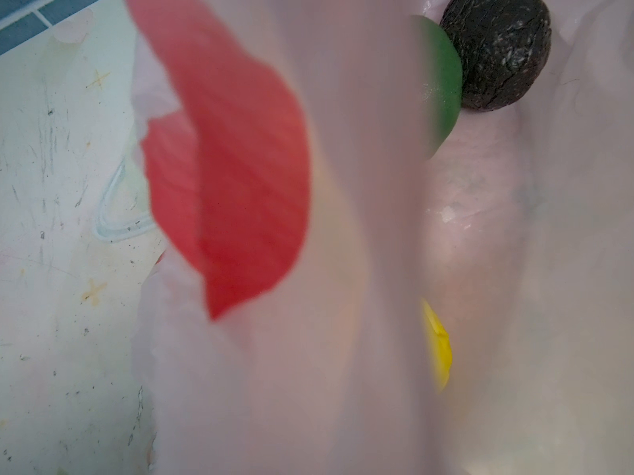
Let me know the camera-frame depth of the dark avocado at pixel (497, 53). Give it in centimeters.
15.9
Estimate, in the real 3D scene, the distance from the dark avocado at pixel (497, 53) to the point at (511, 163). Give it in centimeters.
7.1
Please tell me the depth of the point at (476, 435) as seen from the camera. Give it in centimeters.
15.0
